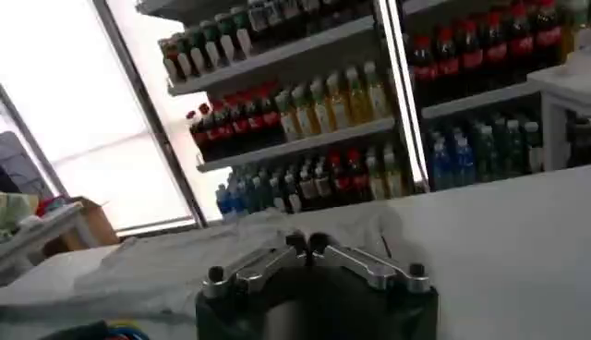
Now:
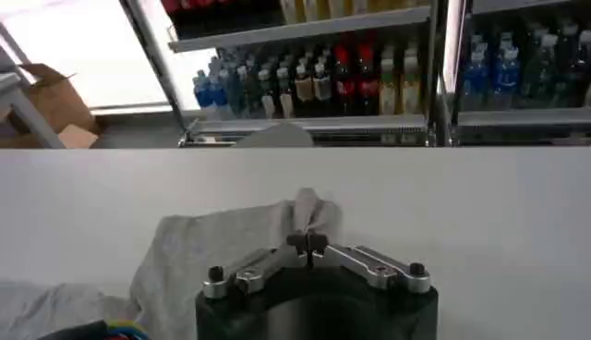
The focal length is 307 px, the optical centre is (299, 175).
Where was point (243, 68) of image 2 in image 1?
[257, 178]
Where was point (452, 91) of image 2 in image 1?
[423, 177]
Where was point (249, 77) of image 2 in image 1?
[262, 184]
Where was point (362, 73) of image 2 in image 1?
[353, 170]
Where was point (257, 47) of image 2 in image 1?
[266, 162]
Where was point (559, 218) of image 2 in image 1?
[451, 220]
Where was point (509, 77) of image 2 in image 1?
[467, 159]
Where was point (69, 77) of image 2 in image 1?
[103, 205]
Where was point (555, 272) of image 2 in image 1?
[446, 242]
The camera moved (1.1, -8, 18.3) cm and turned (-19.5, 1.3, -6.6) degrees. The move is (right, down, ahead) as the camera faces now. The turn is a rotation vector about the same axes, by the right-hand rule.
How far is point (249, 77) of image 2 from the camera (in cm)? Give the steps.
In image 1: (262, 184)
Lens distortion: small
Corrected for the turn = (262, 184) rotated by (19.5, -1.3, 6.6) degrees = (258, 71)
Parallax in x = 258 - 249 = 9 px, too small to triangulate
Estimated depth ≈ 111.6 cm
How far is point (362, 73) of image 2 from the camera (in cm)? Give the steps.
In image 1: (353, 170)
Lens distortion: small
Corrected for the turn = (353, 170) rotated by (19.5, -1.3, 6.6) degrees = (355, 68)
Parallax in x = 355 - 362 = -7 px, too small to triangulate
Estimated depth ≈ 97.9 cm
